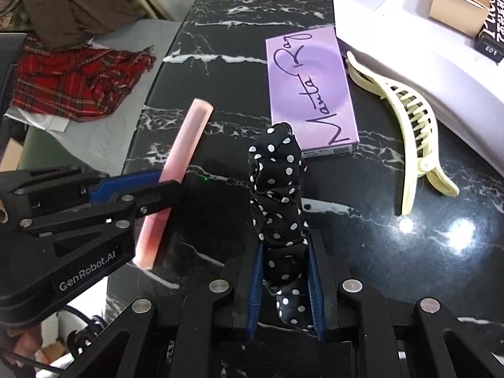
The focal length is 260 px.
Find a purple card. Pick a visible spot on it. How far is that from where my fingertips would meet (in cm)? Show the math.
Where the fingertips would meet: at (287, 239), depth ≈ 12.9 cm
Purple card: at (310, 95), depth ≈ 15.3 cm
Forward = object depth − fingertip depth = 15.3 − 12.9 = 2.4 cm
Right of the fingertips ≈ 1.4 cm
Down from the fingertips ≈ -8.1 cm
Distance = √(forward² + right² + down²) = √(2.4² + 1.4² + (-8.1)²) = 8.6 cm
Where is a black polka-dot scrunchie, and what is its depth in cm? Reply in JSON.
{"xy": [278, 165], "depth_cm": 10.3}
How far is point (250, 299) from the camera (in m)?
0.073
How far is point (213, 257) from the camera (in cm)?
16.2
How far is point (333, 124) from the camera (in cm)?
14.6
